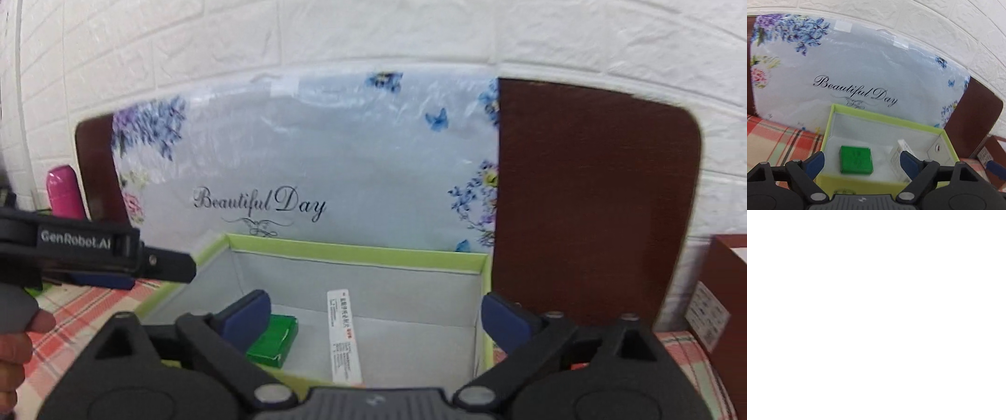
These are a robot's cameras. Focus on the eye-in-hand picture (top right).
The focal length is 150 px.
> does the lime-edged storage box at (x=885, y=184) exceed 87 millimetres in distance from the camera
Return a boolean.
true
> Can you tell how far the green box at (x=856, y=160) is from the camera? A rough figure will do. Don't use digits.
two hundred seventy-six millimetres
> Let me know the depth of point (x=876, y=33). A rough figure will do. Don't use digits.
two hundred forty-six millimetres
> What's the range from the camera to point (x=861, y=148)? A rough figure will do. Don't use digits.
three hundred one millimetres
